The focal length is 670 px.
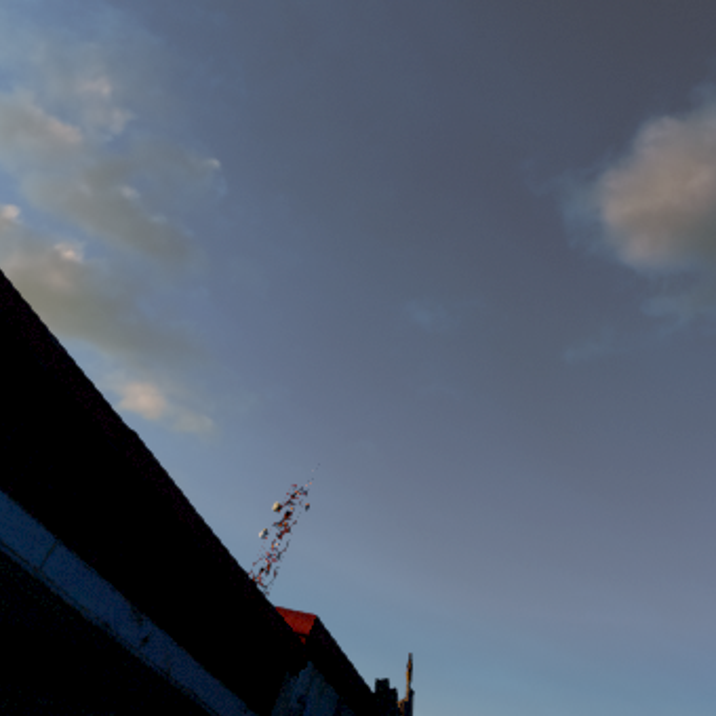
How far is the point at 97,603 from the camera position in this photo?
3.82 metres

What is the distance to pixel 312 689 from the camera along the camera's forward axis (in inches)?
247

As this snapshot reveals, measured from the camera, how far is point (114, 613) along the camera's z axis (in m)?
3.95

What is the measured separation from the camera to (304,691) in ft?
20.1

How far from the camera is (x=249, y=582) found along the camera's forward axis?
5.02 metres

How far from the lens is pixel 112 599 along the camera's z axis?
3921 mm

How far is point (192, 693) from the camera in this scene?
15.3ft

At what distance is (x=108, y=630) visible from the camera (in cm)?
391

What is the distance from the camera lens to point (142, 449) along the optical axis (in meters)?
3.88
